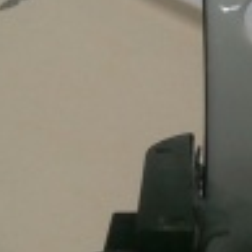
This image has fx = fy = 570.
Q1. Depth to the spot at pixel (x=232, y=27), please. Answer in mm.
A1. Close to 80 millimeters.

Q2. So how far away from us is the spot at pixel (x=53, y=97) in this picture? Answer in mm.
A2. Roughly 309 millimeters.

Q3. Tell me how far into the scene the spot at pixel (x=203, y=222) sits, measured from the camera. Answer in mm.
A3. I'd say 87 millimeters.

Q4. Estimate the true distance between the spot at pixel (x=79, y=131) and the spot at pixel (x=97, y=113). Answer in mm.
A4. It's about 13 millimeters.

